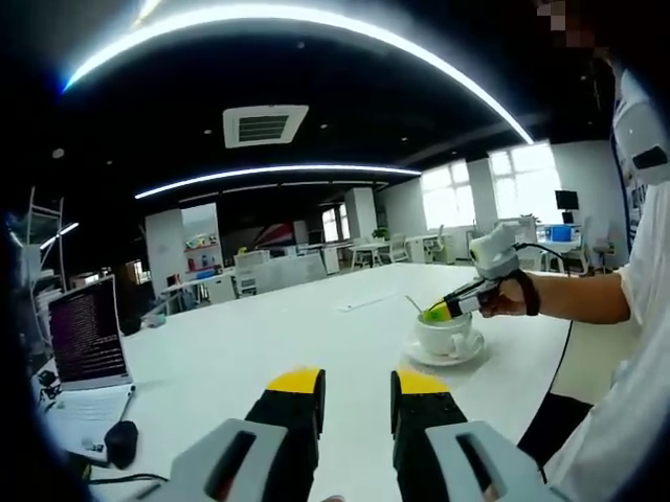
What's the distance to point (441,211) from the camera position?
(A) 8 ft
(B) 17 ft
(B) 17 ft
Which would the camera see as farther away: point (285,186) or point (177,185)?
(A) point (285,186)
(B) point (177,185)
(A) point (285,186)
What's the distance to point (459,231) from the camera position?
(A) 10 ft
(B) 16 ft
(B) 16 ft
